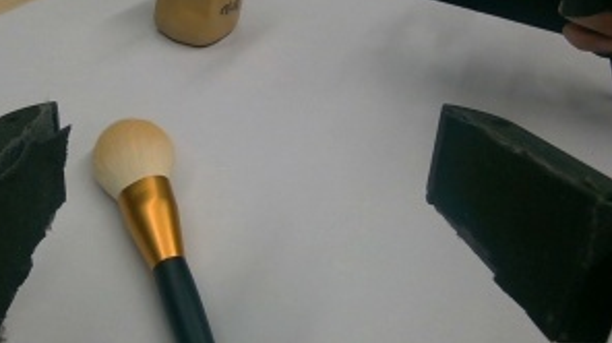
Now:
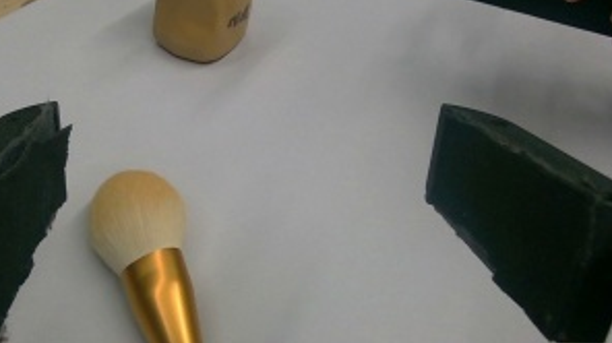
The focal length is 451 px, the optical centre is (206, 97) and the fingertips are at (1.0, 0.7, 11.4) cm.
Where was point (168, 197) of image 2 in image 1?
[160, 138]
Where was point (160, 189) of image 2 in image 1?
[153, 131]
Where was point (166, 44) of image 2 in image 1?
[165, 30]
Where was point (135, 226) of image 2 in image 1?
[131, 156]
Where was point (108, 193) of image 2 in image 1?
[109, 133]
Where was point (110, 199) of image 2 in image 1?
[111, 137]
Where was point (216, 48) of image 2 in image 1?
[210, 33]
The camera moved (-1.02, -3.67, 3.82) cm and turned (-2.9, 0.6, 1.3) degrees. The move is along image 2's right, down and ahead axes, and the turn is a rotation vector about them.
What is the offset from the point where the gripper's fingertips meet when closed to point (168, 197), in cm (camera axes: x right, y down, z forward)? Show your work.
Same point in image 1: (160, 138)
Lens distortion: small
With the camera's turn undone = (160, 138) rotated by (2.9, -0.6, -1.3) degrees = (156, 116)
Parallax in y = 116 − 197 = -81 px
Pixels from centre = 116 − 97 = 19 px
Depth = (focal length × move down − pixels from centre × move ahead) ÷ parallax = (451 × (-3.67) − 19 × 3.82) ÷ (-81) = (-1655.17 − 72.58) ÷ (-81) = -1727.75 ÷ (-81) = 21.3 cm
Right of the camera = (x − centre x) × depth ÷ focal length = (168 − 206) × 21.3 ÷ 451 = -1.8 cm
Down from the camera = (y − centre y) × depth ÷ focal length = (197 − 97) × 21.3 ÷ 451 = 4.7 cm
Offset = (right, down, depth) − fingertips = (-1.8, 4.7, 21.3) − (1.0, 0.7, 11.4) = (-2.8, 4.0, 9.9) cm
Between the fingers? no
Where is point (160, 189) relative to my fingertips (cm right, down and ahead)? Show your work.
Same point in image 1: (153, 131)
Lens distortion: small
With the camera's turn undone = (153, 131) rotated by (2.9, -0.6, -1.3) degrees = (149, 109)
Parallax in y = 109 − 189 = -80 px
Pixels from centre = 109 − 97 = 12 px
Depth = (focal length × move down − pixels from centre × move ahead) ÷ parallax = (451 × (-3.67) − 12 × 3.82) ÷ (-80) = (-1655.17 − 45.84) ÷ (-80) = -1701.01 ÷ (-80) = 21.3 cm
Right of the camera = (x − centre x) × depth ÷ focal length = (160 − 206) × 21.3 ÷ 451 = -2.2 cm
Down from the camera = (y − centre y) × depth ÷ focal length = (189 − 97) × 21.3 ÷ 451 = 4.3 cm
Offset = (right, down, depth) − fingertips = (-2.2, 4.3, 21.3) − (1.0, 0.7, 11.4) = (-3.2, 3.6, 9.9) cm
Between the fingers? no
